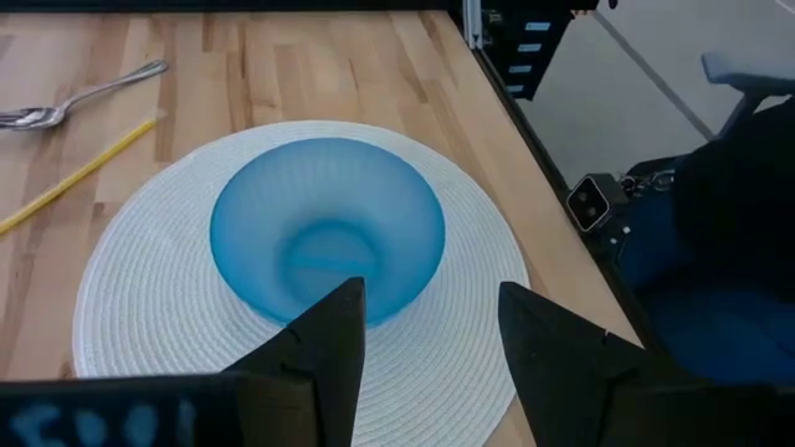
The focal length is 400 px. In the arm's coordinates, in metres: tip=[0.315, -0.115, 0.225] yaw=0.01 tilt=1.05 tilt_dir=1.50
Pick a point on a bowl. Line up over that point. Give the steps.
Bowl: at (326, 230)
Spot straight below the gripper: below the picture
Error right in the picture ≈ -0.052 m
Error up in the picture ≈ 0.185 m
Picture right, in the arm's axes = (cos(yaw), sin(yaw)) = (cos(0.01), sin(0.01)) = (1.000, 0.010)
Picture up, in the arm's axes = (-sin(yaw), cos(yaw)) = (-0.010, 1.000)
Move = error right · picture right + error up · picture up = -0.052 · (1.000, 0.010) + 0.185 · (-0.010, 1.000) = (-0.054, 0.184) m
Target = tip + move = (0.315, -0.115) + (-0.054, 0.184) = (0.261, 0.069) m
Length of the move = √((-0.054)² + 0.184²) = 0.192 m
Lined up before the move (within 0.02 m)? 0.192 ≥ 0.02, so no
